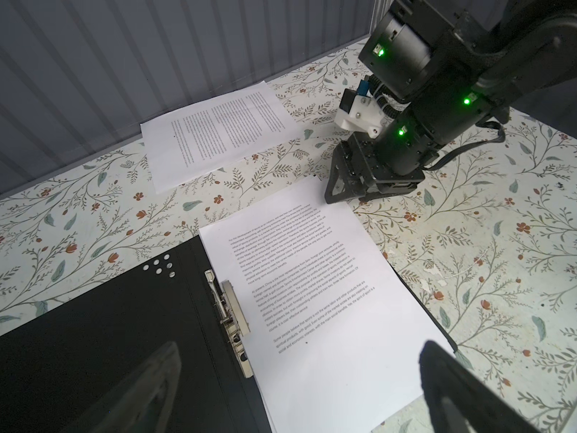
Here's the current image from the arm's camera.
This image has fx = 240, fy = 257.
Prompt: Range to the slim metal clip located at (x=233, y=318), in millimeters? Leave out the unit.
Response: 301

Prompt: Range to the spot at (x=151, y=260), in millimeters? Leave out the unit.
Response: 366

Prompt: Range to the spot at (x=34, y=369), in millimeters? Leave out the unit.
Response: 302

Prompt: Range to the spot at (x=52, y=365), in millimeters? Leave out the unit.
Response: 302

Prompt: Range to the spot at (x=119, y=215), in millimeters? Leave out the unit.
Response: 416

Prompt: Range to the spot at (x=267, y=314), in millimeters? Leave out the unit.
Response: 312

